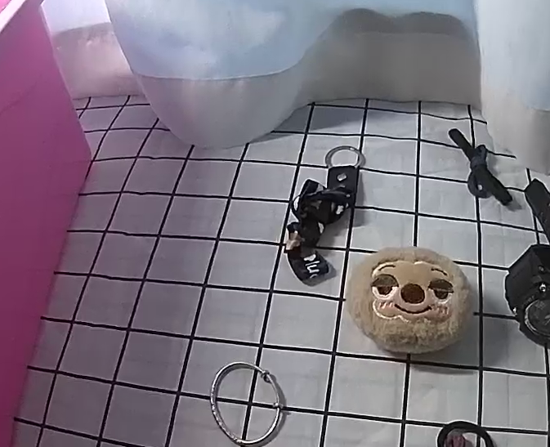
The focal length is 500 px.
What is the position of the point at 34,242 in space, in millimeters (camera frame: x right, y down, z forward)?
(-172, 6, 330)

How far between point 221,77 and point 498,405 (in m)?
0.304

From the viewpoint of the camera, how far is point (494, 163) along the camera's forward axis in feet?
1.270

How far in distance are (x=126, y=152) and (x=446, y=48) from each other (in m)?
0.290

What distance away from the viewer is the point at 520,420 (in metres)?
0.262

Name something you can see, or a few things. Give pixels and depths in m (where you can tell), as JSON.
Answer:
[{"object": "black keychain strap", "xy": [322, 214], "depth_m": 0.349}, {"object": "thin bangle", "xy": [248, 402]}]

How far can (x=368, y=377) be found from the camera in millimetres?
292

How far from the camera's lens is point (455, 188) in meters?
0.374

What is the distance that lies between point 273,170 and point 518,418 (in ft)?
0.849

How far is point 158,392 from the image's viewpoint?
0.301 metres

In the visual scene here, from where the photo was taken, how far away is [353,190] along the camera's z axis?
1.226ft

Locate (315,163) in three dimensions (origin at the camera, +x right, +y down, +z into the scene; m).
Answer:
(0.032, -0.048, 0.401)

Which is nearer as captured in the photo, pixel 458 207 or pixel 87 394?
pixel 87 394

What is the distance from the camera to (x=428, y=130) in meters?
0.411

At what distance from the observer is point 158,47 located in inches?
14.32

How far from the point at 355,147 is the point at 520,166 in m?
0.140

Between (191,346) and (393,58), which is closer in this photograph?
(191,346)

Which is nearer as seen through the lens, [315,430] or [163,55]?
[315,430]
